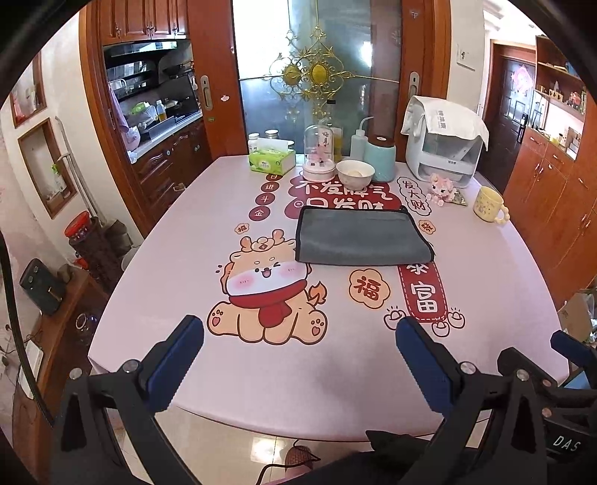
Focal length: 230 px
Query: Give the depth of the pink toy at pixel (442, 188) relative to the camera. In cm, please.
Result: 56.0 cm.
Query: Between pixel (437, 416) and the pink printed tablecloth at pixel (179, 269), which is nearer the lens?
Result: Pixel (437, 416).
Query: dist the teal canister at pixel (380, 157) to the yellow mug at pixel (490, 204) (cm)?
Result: 37.8 cm.
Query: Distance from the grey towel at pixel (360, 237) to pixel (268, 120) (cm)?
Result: 63.1 cm.
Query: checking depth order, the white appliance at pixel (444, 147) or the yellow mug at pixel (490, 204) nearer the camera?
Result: The yellow mug.
